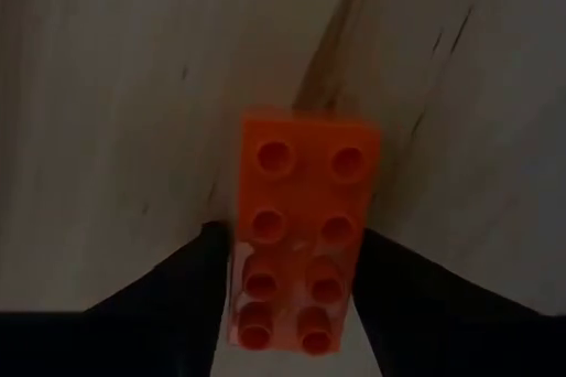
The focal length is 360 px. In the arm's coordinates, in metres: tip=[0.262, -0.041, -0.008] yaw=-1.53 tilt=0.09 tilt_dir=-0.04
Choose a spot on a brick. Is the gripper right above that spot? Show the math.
Brick: pixel (302, 230)
Spot straight below the gripper: (292, 244)
Error right in the picture: about 0.000 m
Error up in the picture: about 0.013 m
Picture right, in the arm's axes = (cos(yaw), sin(yaw)) = (cos(-1.53), sin(-1.53)) = (0.041, -0.999)
Picture up, in the arm's axes = (-sin(yaw), cos(yaw)) = (0.999, 0.041)
Move = error right * picture right + error up * picture up = 0.000 * (0.041, -0.999) + 0.013 * (0.999, 0.041) = (0.013, 0.001) m
Goal = tip + move = (0.262, -0.041) + (0.013, 0.001) = (0.275, -0.040) m
Distance to move = sqrt(0.013^2 + 0.001^2) = 0.013 m
Lined up (within 0.02 m)? 0.013 < 0.02, so yes
